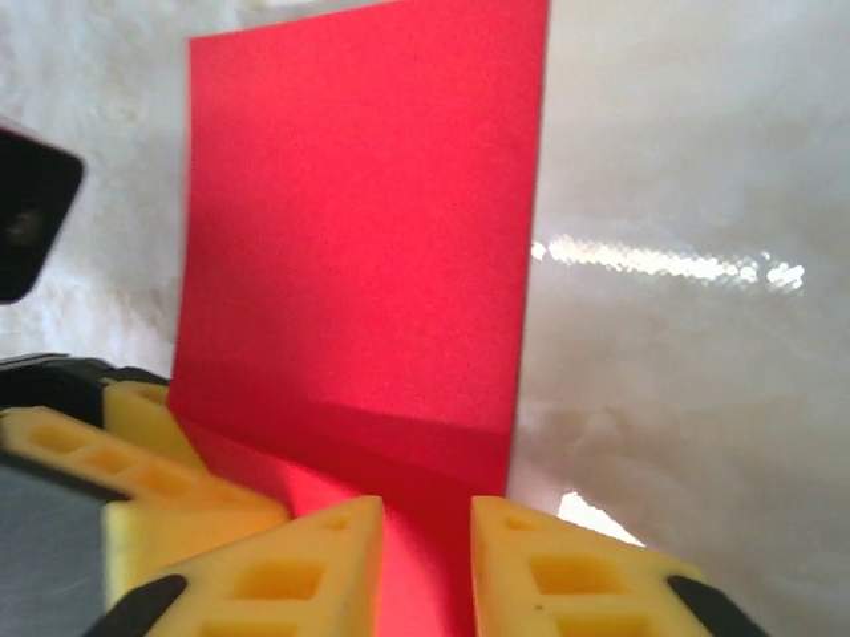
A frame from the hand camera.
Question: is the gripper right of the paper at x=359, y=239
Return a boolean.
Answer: True

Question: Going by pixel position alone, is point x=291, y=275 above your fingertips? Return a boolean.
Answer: True

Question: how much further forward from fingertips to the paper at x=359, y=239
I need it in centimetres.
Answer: ~5.2 cm

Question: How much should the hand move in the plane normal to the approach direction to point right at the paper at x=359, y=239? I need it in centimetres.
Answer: Left 1.6 cm, up 3.6 cm

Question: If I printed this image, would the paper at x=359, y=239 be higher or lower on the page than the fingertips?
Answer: Higher

